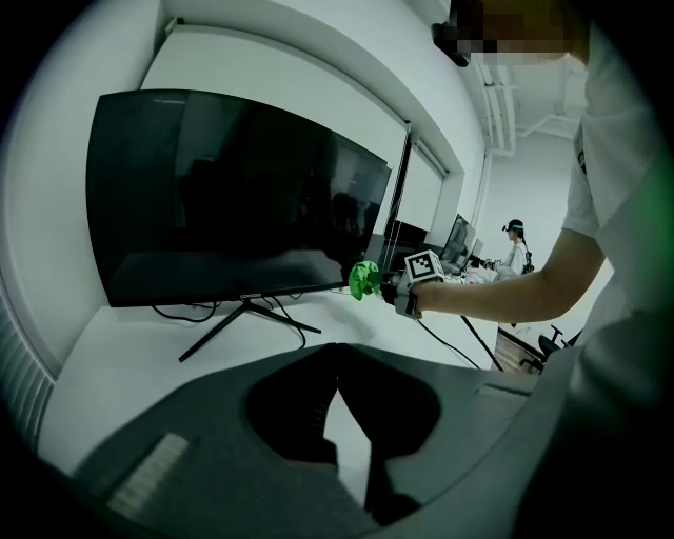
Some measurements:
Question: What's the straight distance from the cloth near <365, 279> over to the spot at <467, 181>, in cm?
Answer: Measured point to point, the cloth near <365, 279> and the spot at <467, 181> are 180.5 cm apart.

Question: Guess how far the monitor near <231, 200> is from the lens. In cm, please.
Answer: The range from the camera to the monitor near <231, 200> is 22.0 cm.

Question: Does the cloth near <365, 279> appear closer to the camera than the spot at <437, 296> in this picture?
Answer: No

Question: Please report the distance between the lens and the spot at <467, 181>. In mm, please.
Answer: Seen from the camera, the spot at <467, 181> lies at a depth of 1272 mm.

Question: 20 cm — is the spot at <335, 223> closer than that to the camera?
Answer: No

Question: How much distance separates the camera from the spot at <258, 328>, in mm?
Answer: The camera is separated from the spot at <258, 328> by 364 mm.

